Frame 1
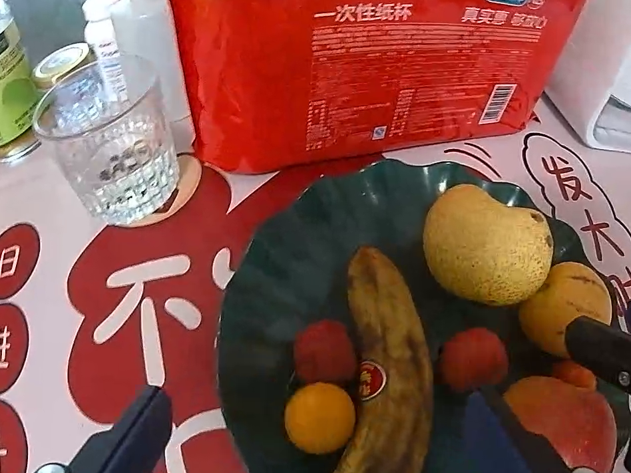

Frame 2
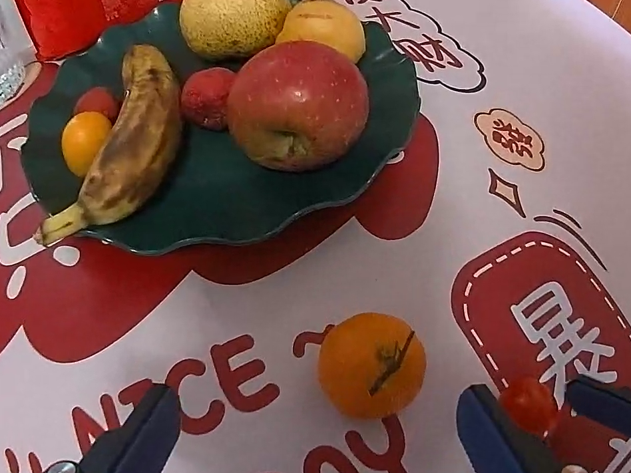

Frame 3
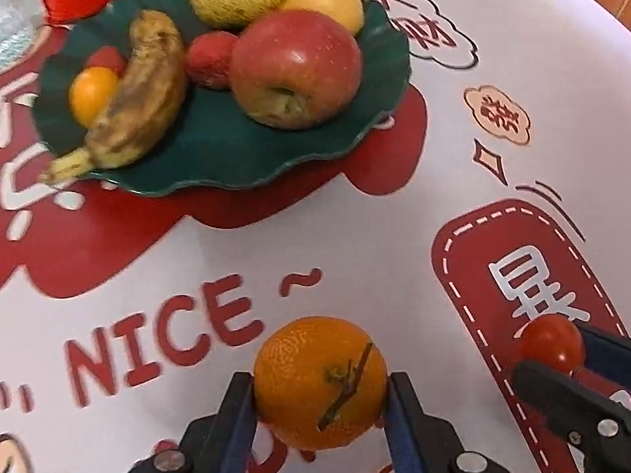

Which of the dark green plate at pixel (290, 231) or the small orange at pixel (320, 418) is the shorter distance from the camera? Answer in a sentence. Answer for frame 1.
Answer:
The nearer to the camera, of the dark green plate at pixel (290, 231) and the small orange at pixel (320, 418), is the small orange.
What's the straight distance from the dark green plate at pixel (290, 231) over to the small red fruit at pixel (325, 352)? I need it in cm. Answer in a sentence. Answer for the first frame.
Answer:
The actual distance between the dark green plate at pixel (290, 231) and the small red fruit at pixel (325, 352) is close to 7.6 cm.
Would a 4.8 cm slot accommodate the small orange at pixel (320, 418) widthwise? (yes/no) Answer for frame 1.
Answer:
Yes
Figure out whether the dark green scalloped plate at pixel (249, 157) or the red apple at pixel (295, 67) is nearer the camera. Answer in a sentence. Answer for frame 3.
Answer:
From the camera's viewpoint, the closer of the red apple at pixel (295, 67) and the dark green scalloped plate at pixel (249, 157) is the red apple.
